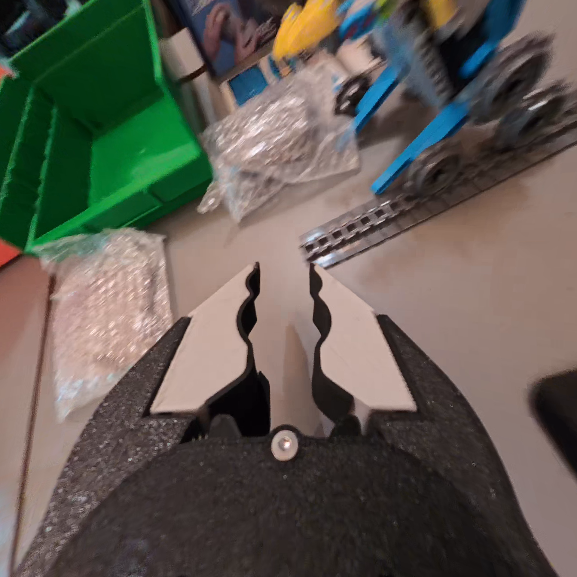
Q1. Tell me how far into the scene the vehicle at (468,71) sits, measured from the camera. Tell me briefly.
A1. Depth: 145 millimetres.

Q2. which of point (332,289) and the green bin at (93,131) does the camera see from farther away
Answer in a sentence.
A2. The green bin at (93,131) is more distant.

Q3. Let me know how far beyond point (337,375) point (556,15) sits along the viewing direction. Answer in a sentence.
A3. It's 139 millimetres farther away.

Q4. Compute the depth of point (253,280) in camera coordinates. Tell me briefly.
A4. 122 millimetres from the camera.

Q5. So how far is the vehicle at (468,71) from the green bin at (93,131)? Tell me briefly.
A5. About 511 millimetres apart.

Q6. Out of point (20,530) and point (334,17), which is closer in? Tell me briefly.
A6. Point (334,17).

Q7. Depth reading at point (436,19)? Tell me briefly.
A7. Roughly 120 millimetres.

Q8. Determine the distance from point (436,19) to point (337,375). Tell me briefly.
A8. Straight line: 177 millimetres.

